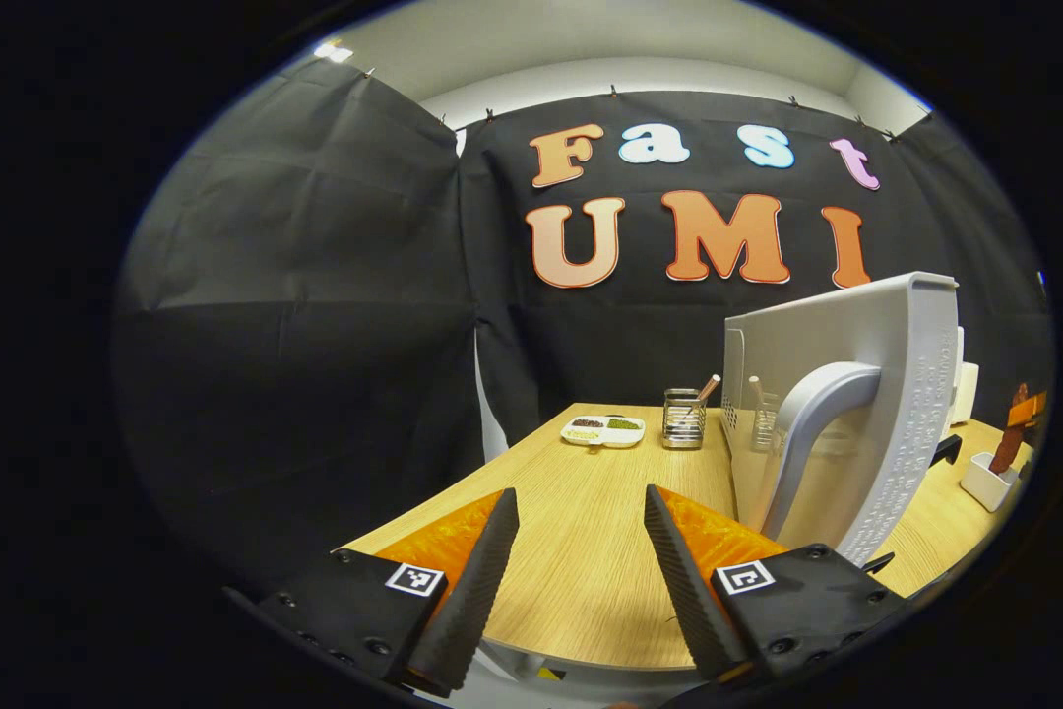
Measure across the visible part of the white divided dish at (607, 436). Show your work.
Physical size ≈ 16.9 cm
Edges: (562, 429), (644, 433)
Size in pixels = √((644 − 562)² + (433 − 429)²) = 82 px
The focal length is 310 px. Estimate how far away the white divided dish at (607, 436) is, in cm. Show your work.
Depth = focal length × physical size ÷ size in pixels = 310 × 16.9 ÷ 82 = 63.9 cm
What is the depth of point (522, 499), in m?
0.37
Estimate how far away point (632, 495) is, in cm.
38.1
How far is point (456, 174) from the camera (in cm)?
97.0
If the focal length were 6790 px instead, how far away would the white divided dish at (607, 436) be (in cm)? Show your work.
Depth = focal length × physical size ÷ size in pixels = 6790 × 16.9 ÷ 82 = 1399.4 cm
